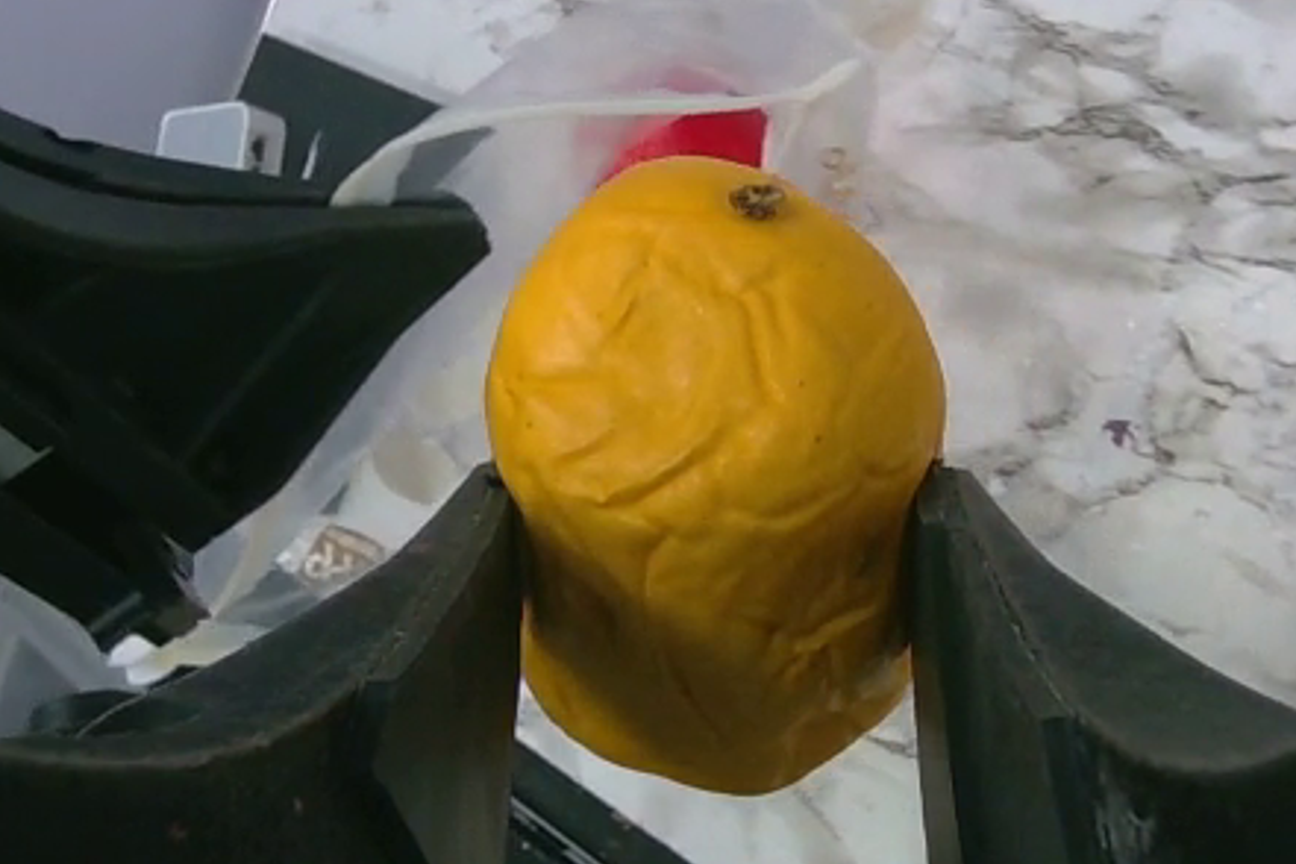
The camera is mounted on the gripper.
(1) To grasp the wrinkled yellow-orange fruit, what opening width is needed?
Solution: Approx. 4.8 centimetres
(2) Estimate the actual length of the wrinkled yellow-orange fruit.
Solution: Approx. 7.3 centimetres
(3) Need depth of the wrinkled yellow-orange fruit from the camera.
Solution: Approx. 11.8 centimetres
